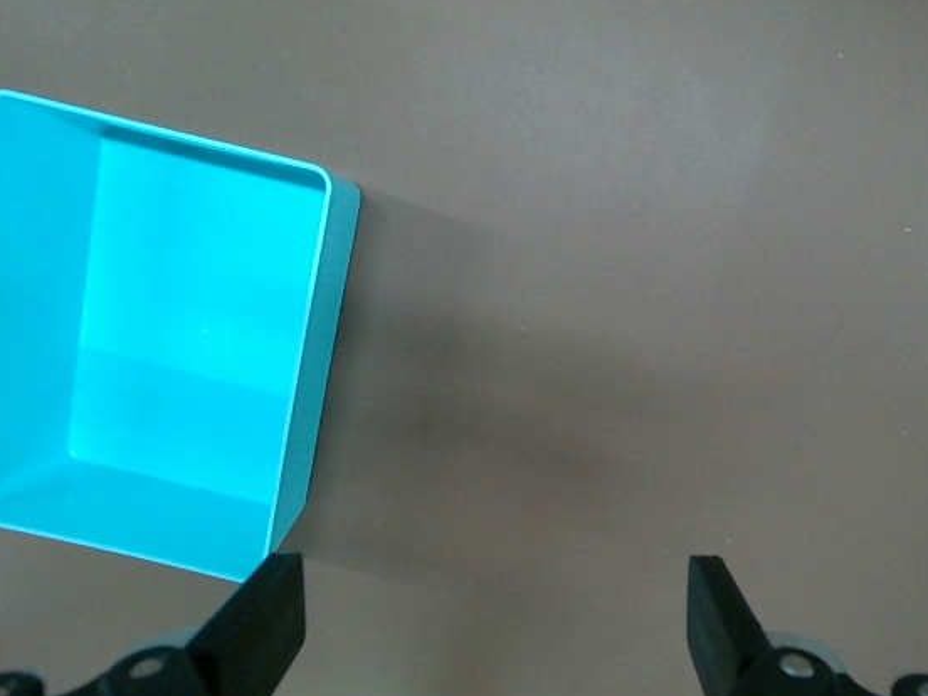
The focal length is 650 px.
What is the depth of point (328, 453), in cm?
58.4
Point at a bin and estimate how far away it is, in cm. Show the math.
Pixel: (163, 348)
Edges: (104, 548), (181, 135)
Size in the image = sqrt((181 - 104)**2 + (548 - 135)**2) = 420 px
Real size ~ 33.3 cm
Depth = focal length * real size / size in the image = 650 * 33.3 / 420 = 51.5 cm
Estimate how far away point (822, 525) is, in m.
0.582
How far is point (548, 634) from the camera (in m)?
0.609
